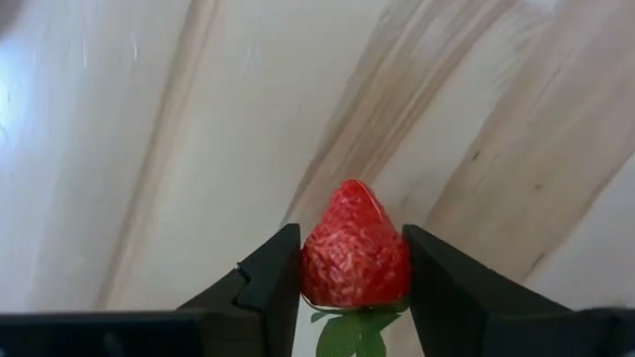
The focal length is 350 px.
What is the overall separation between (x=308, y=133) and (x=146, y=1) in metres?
0.068

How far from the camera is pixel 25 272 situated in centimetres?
15.0

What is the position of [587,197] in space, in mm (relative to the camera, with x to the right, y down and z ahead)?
(89, 6, 114)

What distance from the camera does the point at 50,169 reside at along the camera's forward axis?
0.135m

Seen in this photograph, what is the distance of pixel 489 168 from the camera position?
0.115 meters

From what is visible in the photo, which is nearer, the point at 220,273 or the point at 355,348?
the point at 355,348

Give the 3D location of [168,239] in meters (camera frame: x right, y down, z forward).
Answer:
(-0.059, 0.024, 0.137)

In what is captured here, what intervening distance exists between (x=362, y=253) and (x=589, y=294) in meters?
0.095

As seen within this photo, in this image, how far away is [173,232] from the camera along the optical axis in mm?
136

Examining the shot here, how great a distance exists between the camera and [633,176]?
111 millimetres

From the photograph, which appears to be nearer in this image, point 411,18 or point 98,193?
point 411,18

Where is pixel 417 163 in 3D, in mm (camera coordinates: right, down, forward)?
(33, -5, 118)

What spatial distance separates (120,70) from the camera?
121 millimetres

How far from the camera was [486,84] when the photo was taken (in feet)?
0.354

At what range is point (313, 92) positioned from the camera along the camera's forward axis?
115mm

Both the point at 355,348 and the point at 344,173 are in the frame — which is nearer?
the point at 355,348

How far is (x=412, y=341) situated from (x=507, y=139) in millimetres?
84

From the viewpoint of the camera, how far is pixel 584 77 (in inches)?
4.10

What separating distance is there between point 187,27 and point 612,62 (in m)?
0.131

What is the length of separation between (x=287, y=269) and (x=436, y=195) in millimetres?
65

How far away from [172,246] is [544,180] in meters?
0.137
